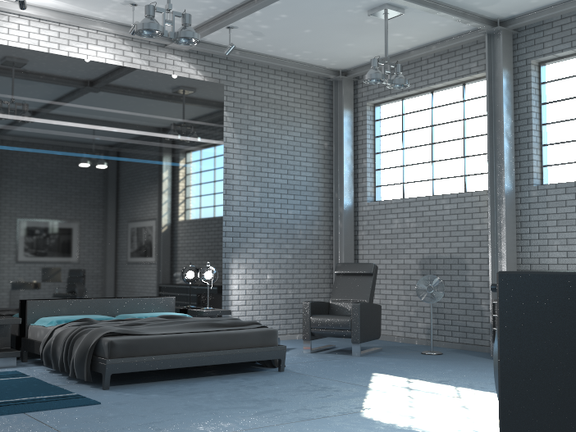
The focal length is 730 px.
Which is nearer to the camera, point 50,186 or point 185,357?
point 185,357

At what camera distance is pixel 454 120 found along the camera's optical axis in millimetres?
9811

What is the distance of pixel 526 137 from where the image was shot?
343 inches

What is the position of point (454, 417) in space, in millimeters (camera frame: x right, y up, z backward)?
(1158, -1408, -5102)

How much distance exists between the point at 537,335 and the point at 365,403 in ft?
17.0

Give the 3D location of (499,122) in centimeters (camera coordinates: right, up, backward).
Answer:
(252, 112, -876)

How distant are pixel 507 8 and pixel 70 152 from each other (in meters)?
5.30

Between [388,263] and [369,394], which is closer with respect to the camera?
[369,394]

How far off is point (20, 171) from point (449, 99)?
18.4 ft

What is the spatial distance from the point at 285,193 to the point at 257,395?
4.94m

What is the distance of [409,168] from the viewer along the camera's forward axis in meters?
10.4

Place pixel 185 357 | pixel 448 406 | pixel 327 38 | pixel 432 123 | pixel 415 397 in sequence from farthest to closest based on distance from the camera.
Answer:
pixel 432 123, pixel 327 38, pixel 185 357, pixel 415 397, pixel 448 406

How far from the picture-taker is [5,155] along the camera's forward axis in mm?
7977

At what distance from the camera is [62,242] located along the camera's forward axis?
8.32 metres

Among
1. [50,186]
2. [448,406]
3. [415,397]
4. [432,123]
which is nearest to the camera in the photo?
[448,406]

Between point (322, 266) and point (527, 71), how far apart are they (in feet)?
13.2

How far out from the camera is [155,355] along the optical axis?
21.0ft

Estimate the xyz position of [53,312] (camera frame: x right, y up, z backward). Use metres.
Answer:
(-2.62, -1.08, -8.06)

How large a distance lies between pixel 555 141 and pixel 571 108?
42cm

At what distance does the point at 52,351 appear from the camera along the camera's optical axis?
6.87m

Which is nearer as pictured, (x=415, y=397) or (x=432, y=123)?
(x=415, y=397)

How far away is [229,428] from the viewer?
4.70 metres

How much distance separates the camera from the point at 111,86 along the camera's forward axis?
8.79 meters
